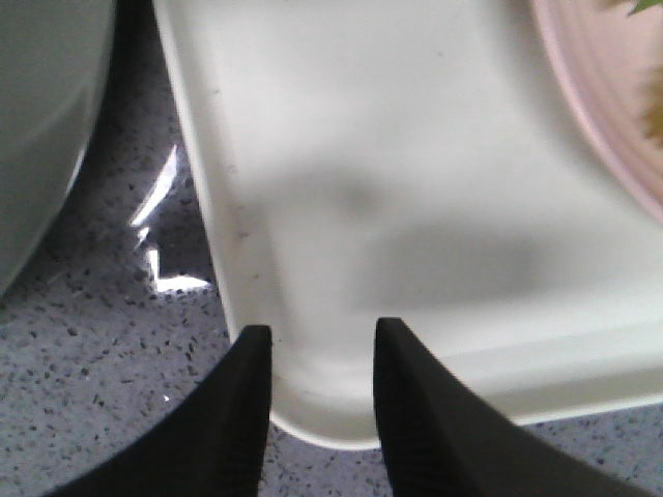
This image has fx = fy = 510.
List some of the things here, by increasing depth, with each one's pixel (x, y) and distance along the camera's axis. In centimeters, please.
gray bowl: [55, 55], 12.6 cm
pink bowl: [607, 62], 13.5 cm
white rectangular tray: [424, 163], 14.1 cm

